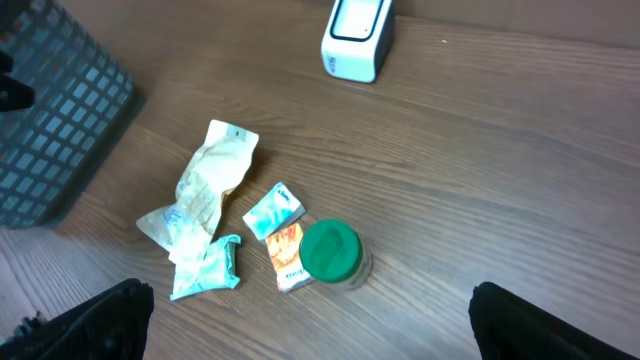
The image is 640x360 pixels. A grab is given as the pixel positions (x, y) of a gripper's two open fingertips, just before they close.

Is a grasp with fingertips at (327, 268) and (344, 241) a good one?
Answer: No

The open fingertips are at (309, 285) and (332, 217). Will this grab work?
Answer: Yes

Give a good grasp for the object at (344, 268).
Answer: [[313, 287], [358, 223]]

